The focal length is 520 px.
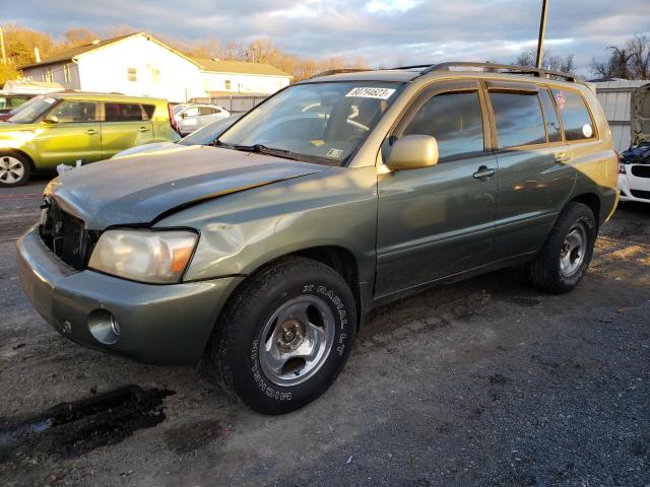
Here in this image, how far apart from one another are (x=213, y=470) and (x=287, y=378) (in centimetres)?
60

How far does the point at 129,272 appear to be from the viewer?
2.29m

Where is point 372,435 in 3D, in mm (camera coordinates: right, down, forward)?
(236, 961, 2584)

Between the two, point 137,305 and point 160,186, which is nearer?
point 137,305

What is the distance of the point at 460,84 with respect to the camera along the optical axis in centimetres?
350

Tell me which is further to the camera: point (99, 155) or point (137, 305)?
point (99, 155)

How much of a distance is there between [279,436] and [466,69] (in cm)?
276

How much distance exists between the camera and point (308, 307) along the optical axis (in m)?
2.77

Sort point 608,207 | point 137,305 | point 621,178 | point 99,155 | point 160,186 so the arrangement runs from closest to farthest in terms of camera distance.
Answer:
point 137,305 → point 160,186 → point 608,207 → point 621,178 → point 99,155

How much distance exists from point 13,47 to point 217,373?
233 ft

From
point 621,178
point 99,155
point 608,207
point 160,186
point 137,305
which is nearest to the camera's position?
point 137,305

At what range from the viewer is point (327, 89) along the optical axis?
144 inches

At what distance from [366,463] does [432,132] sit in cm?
202

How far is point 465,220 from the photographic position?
3.44 meters

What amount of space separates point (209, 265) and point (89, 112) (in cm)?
936

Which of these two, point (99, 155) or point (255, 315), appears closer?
point (255, 315)

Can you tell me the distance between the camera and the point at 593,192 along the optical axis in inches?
178

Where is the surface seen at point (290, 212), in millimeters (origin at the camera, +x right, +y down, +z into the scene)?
(-168, -153, 2557)

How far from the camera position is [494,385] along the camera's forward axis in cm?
309

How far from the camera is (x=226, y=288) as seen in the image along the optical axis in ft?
7.76

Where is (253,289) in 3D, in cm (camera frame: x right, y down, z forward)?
(-34, 22, 246)

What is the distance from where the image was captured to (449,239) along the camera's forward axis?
336 cm

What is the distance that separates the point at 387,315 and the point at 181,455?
205 cm
